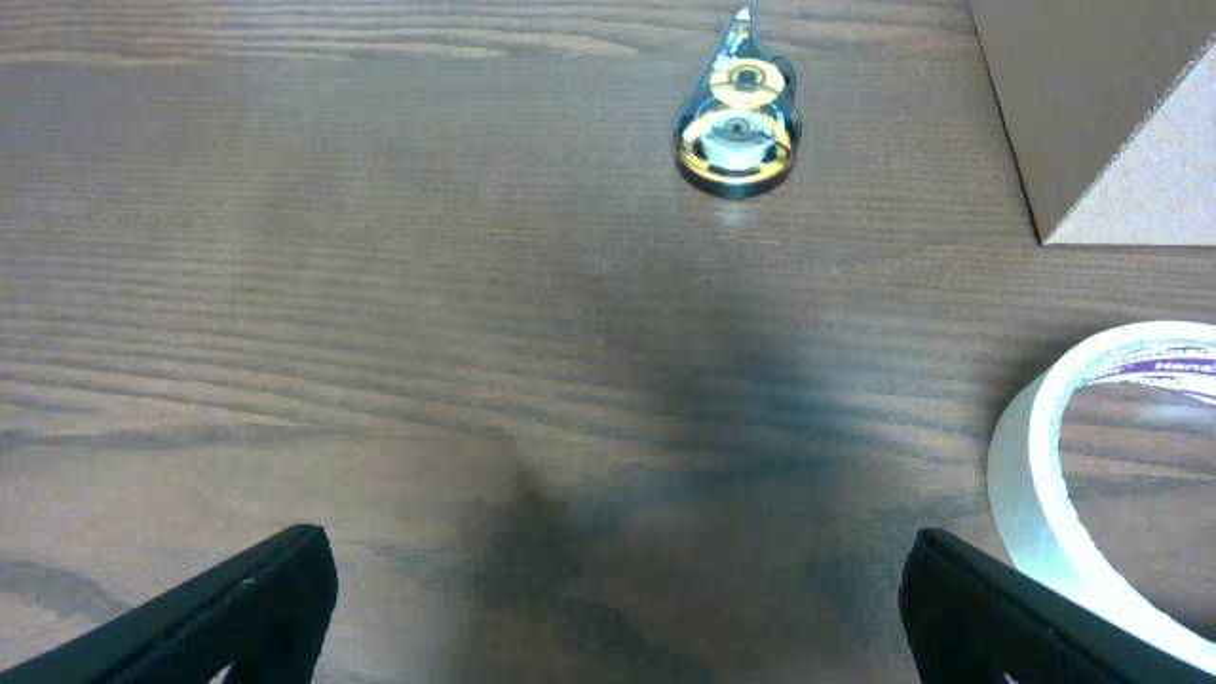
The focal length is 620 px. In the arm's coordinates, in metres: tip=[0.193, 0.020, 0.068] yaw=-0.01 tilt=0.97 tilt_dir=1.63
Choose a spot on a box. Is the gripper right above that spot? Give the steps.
Box: pixel (1099, 63)
Spot straight below the gripper: (635, 613)
Offset right in the image ≈ 0.135 m
Offset up in the image ≈ 0.137 m
Image right, in the arm's axes = (cos(yaw), sin(yaw)) = (cos(-0.01), sin(-0.01)) = (1.000, -0.010)
Image up, in the arm's axes = (-sin(yaw), cos(yaw)) = (0.010, 1.000)
Move = offset right * image right + offset up * image up = 0.135 * (1.000, -0.010) + 0.137 * (0.010, 1.000) = (0.136, 0.136) m
Target = tip + move = (0.193, 0.020) + (0.136, 0.136) = (0.329, 0.156) m
Length of the move = sqrt(0.136^2 + 0.136^2) = 0.192 m
Lined up (within 0.02 m)? 0.192 >= 0.02, so no
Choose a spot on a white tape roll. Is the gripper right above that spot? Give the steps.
White tape roll: pixel (1159, 352)
Spot straight below the gripper: (635, 613)
Offset right in the image ≈ 0.144 m
Offset up in the image ≈ 0.063 m
Image right, in the arm's axes = (cos(yaw), sin(yaw)) = (cos(-0.01), sin(-0.01)) = (1.000, -0.010)
Image up, in the arm's axes = (-sin(yaw), cos(yaw)) = (0.010, 1.000)
Move = offset right * image right + offset up * image up = 0.144 * (1.000, -0.010) + 0.063 * (0.010, 1.000) = (0.145, 0.062) m
Target = tip + move = (0.193, 0.020) + (0.145, 0.062) = (0.338, 0.082) m
Length of the move = sqrt(0.145^2 + 0.062^2) = 0.158 m
Lined up (within 0.02 m)? 0.158 >= 0.02, so no
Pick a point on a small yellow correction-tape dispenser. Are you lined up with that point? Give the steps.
Small yellow correction-tape dispenser: pixel (736, 116)
Spot straight below the gripper: (635, 613)
Offset right in the image ≈ 0.039 m
Offset up in the image ≈ 0.167 m
Image right, in the arm's axes = (cos(yaw), sin(yaw)) = (cos(-0.01), sin(-0.01)) = (1.000, -0.010)
Image up, in the arm's axes = (-sin(yaw), cos(yaw)) = (0.010, 1.000)
Move = offset right * image right + offset up * image up = 0.039 * (1.000, -0.010) + 0.167 * (0.010, 1.000) = (0.041, 0.167) m
Target = tip + move = (0.193, 0.020) + (0.041, 0.167) = (0.234, 0.187) m
Length of the move = sqrt(0.041^2 + 0.167^2) = 0.172 m
Lined up (within 0.02 m)? 0.172 >= 0.02, so no
